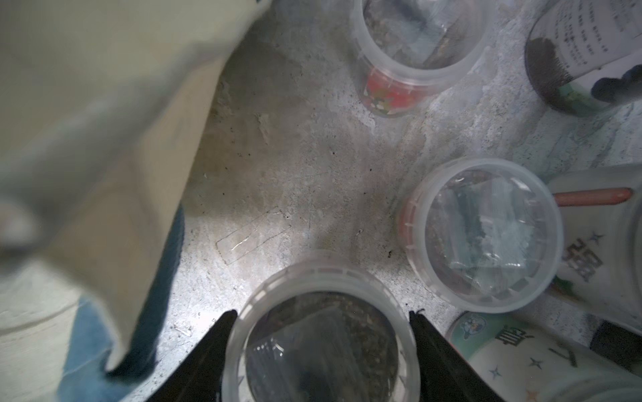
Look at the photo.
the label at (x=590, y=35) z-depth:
12.7 centimetres
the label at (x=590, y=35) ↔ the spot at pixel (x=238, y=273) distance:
25.4 centimetres
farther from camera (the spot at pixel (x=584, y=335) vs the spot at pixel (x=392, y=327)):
the spot at pixel (x=584, y=335)
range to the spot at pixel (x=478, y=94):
17.0 centimetres
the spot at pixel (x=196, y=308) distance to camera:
16.1 centimetres
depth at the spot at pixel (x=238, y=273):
16.0 centimetres
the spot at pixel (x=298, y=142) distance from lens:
16.2 centimetres
